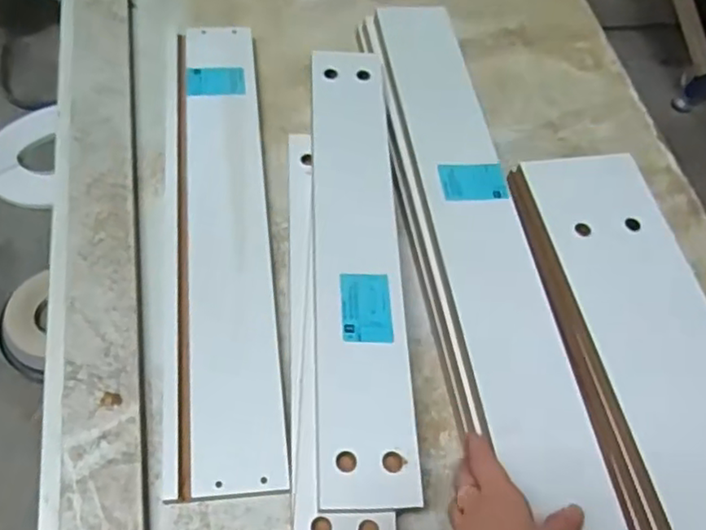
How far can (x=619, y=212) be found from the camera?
22.98 inches

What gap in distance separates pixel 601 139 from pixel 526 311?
268 mm

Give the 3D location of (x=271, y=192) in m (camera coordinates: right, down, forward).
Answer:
(-0.080, -0.070, 0.609)

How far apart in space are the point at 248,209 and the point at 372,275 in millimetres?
141

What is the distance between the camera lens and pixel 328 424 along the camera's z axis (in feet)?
1.503

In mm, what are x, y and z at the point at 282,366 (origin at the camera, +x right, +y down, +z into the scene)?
(-58, 83, 508)

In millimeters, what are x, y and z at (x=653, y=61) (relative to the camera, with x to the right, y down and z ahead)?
(954, -648, 2096)

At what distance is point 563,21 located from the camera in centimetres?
79.5

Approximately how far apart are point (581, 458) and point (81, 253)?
437mm

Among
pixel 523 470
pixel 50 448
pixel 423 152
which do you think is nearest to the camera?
pixel 50 448

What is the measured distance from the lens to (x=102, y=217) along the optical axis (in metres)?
0.551

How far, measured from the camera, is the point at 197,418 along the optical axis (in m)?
0.478

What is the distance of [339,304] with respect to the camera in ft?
1.650

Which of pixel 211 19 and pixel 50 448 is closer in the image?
pixel 50 448

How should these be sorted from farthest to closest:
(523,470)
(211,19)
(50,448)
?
(211,19) > (523,470) > (50,448)

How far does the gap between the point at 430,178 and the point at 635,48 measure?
188.8 centimetres

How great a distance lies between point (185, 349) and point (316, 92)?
0.279 meters

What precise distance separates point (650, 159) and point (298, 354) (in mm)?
443

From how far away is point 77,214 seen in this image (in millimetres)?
546

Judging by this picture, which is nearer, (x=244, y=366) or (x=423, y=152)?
(x=244, y=366)

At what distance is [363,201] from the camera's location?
21.95 inches

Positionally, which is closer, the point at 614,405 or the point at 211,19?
the point at 614,405

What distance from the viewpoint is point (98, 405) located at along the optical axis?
0.469m
